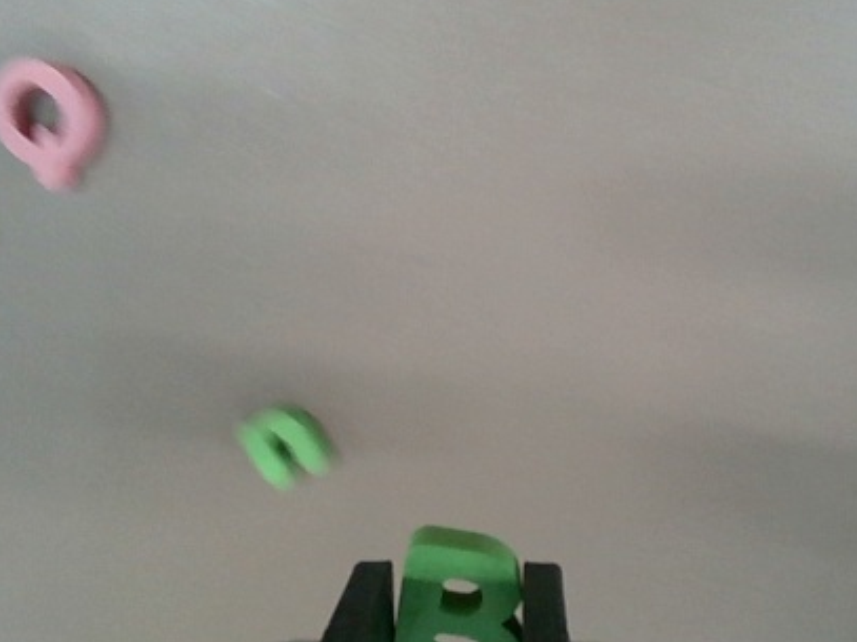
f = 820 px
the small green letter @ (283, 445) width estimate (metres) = 0.027
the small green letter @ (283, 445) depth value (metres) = 0.285
